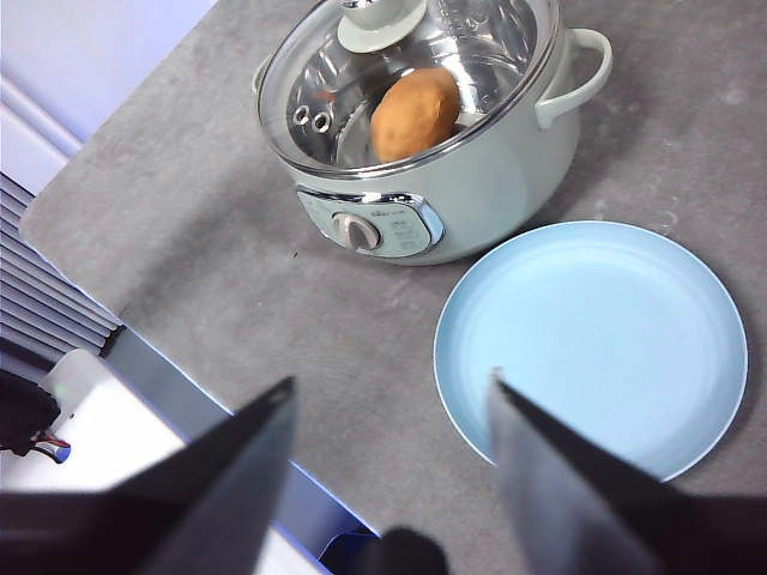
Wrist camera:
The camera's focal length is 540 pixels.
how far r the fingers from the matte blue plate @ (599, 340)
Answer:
0.289 metres away.
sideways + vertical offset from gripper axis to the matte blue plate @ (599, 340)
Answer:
The gripper should go 0.147 metres to the right and 0.102 metres down.
